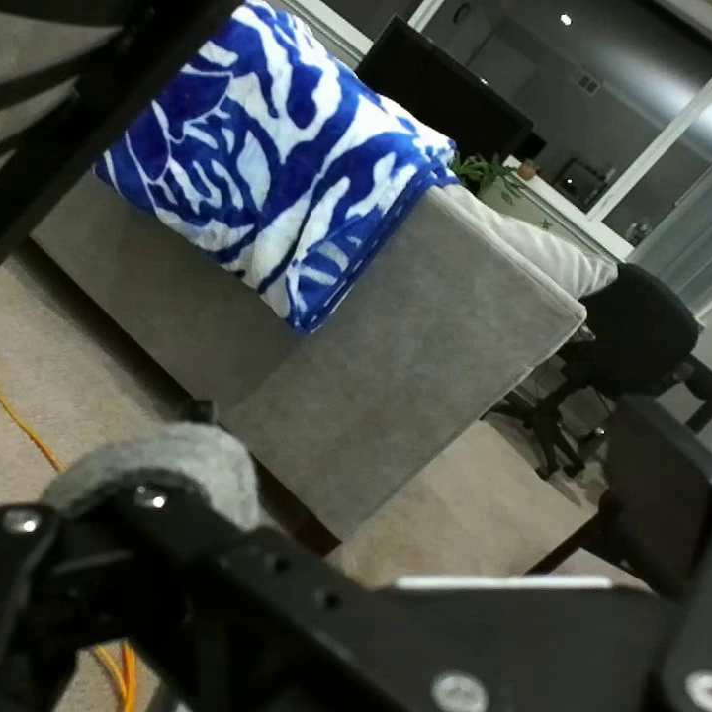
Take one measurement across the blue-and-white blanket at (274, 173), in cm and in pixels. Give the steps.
Physical size ~ 39.8 cm
Edge pixels: (210, 254), (353, 75)
Size in pixels = sqrt((353 - 210)**2 + (254 - 75)**2) = 229 px
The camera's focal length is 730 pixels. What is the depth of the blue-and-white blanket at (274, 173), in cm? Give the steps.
Distance from the camera = focal length * physical size / size in pixels = 730 * 39.8 / 229 = 126.9 cm
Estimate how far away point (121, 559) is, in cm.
11.1
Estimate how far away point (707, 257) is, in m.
3.77
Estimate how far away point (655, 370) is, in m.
2.86
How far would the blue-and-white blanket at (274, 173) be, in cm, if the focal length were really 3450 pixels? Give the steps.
Distance from the camera = focal length * physical size / size in pixels = 3450 * 39.8 / 229 = 599.6 cm
